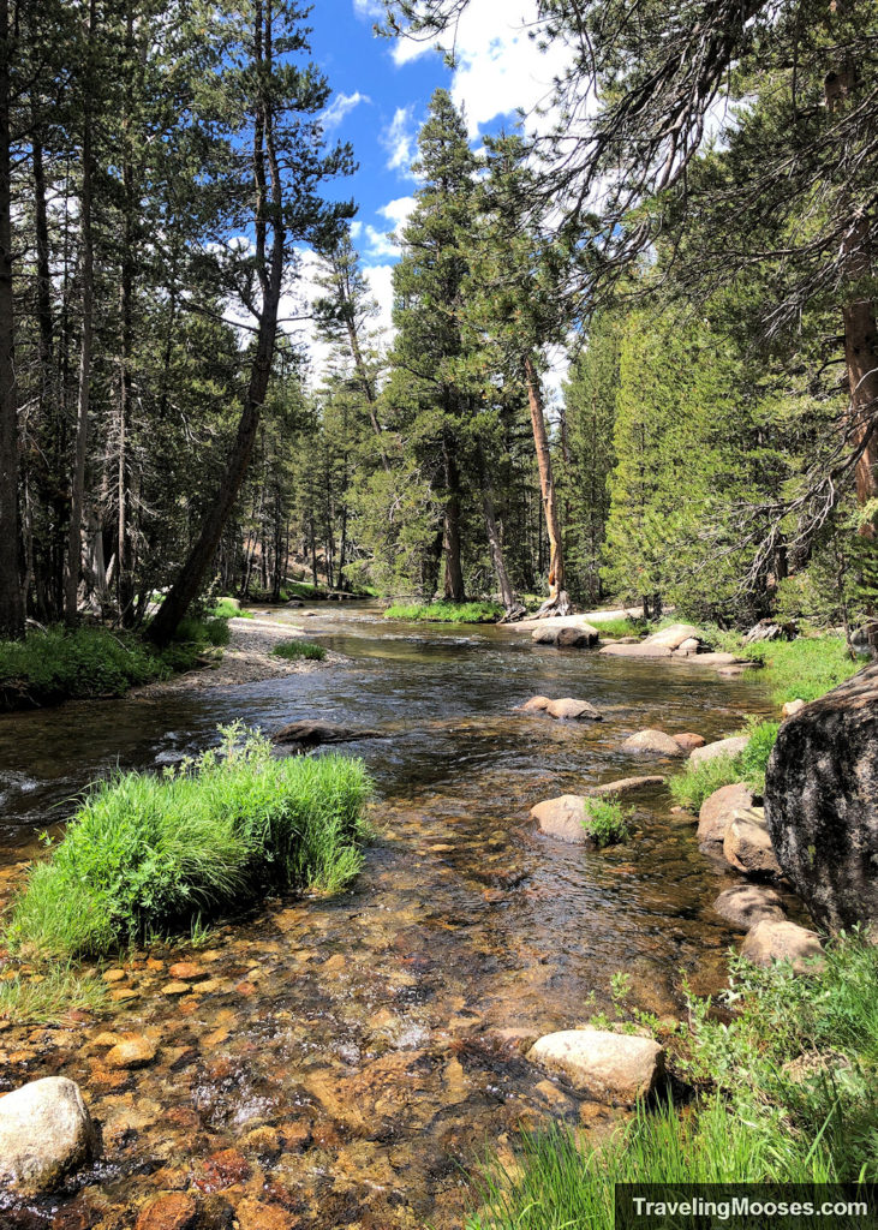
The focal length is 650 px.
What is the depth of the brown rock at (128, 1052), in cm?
295.7
